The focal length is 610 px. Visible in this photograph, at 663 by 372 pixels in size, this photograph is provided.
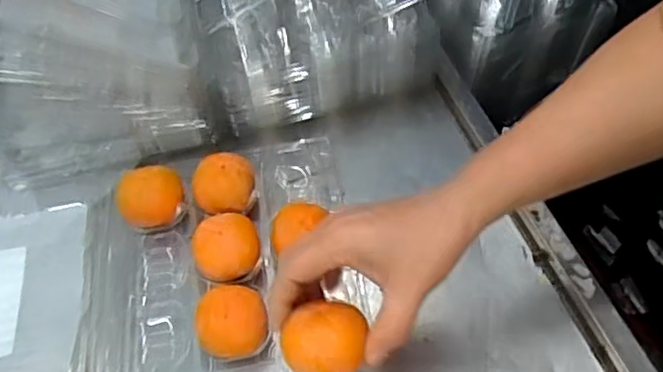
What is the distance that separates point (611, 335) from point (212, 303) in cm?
29.2

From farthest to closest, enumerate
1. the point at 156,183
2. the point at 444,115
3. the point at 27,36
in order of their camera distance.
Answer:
the point at 444,115 → the point at 156,183 → the point at 27,36

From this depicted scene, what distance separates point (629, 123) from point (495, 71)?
411mm

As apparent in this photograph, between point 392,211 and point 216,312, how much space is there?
0.552 ft

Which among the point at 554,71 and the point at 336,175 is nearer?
the point at 336,175

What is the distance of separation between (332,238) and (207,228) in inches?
6.52

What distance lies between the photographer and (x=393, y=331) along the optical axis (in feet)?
1.165

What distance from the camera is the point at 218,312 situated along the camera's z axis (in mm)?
451

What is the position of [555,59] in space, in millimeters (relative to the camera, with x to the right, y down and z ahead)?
(283, -159, 773)

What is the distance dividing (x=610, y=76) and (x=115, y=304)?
39.6 centimetres

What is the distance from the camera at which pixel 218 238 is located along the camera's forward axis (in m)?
0.484

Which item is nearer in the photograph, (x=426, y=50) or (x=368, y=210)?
(x=368, y=210)

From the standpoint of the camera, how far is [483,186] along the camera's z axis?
36.1cm

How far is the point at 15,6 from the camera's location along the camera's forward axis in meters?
0.466

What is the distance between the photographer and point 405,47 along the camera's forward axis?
559 millimetres

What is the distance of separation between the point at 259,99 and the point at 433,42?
0.566 ft

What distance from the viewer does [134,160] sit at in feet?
1.880

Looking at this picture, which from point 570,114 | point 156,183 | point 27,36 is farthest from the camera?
point 156,183

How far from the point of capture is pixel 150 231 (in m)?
0.525

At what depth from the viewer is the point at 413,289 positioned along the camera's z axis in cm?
35.8

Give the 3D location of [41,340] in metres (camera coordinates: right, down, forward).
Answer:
(-0.232, 0.123, 0.490)

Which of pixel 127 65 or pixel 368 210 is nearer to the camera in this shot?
pixel 368 210

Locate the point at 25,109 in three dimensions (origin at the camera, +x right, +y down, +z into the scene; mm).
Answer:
(-253, -64, 507)
